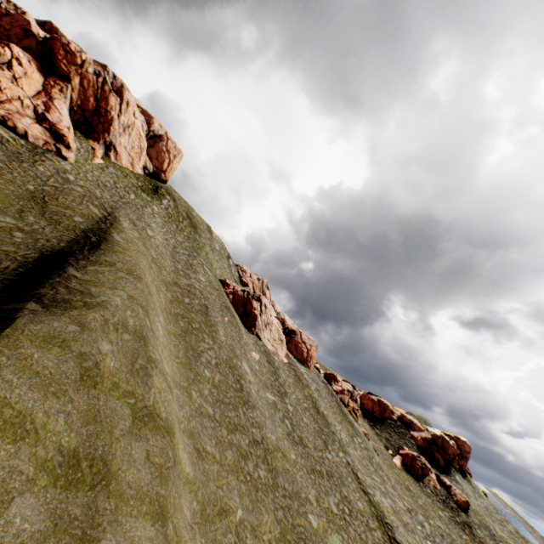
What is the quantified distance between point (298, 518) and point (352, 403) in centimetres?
3478

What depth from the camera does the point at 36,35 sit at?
33.9 m

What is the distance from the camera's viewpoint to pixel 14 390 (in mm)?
9328

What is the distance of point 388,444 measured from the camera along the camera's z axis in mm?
56125

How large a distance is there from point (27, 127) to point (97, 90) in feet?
42.6

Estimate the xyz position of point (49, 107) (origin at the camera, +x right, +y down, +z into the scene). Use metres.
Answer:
(-26.61, -19.69, 32.56)

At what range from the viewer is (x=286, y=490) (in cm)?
2270

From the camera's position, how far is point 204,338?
29453mm

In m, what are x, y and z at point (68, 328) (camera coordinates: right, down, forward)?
(-9.43, 2.62, 12.59)

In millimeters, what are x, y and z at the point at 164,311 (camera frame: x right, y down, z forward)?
(-10328, 3796, 26125)

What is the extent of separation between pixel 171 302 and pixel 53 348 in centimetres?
1854

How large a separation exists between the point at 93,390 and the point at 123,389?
1576mm

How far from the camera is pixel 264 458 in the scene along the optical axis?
23.4 m

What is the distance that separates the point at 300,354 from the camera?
53.0 meters

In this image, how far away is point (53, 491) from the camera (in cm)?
885

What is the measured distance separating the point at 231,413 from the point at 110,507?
50.0 feet

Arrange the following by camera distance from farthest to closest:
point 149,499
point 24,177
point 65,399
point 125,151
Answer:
point 125,151 > point 24,177 > point 149,499 > point 65,399

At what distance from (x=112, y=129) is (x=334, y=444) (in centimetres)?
5433

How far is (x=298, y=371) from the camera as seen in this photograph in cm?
4731

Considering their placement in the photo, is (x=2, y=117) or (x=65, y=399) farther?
(x=2, y=117)

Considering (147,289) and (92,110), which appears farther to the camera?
(92,110)

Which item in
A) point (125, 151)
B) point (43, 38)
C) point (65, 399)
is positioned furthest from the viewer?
point (125, 151)

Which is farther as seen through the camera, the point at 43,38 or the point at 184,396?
the point at 43,38
